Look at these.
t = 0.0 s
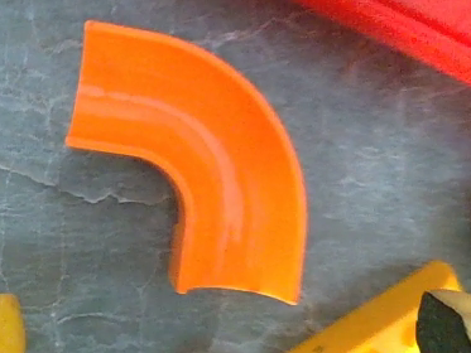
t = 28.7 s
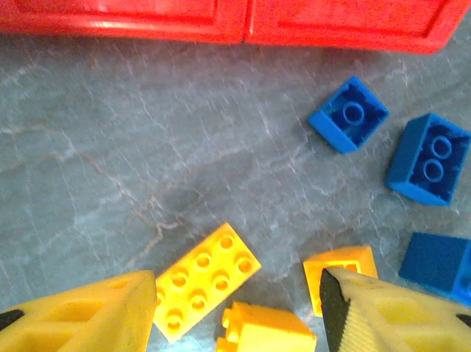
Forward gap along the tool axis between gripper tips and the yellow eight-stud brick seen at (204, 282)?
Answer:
4.7 cm
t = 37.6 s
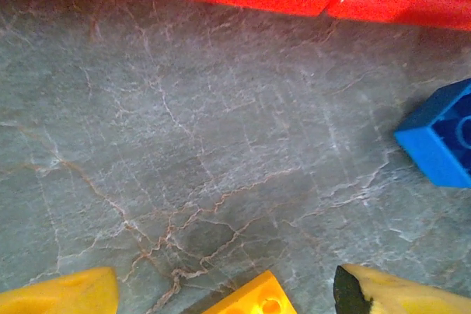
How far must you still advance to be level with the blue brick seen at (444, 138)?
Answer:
4.7 cm
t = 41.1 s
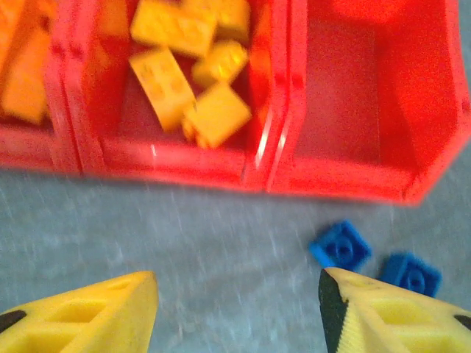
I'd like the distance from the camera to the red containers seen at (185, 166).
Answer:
19.0 cm
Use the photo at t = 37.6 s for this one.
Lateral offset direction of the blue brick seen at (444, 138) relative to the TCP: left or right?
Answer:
right
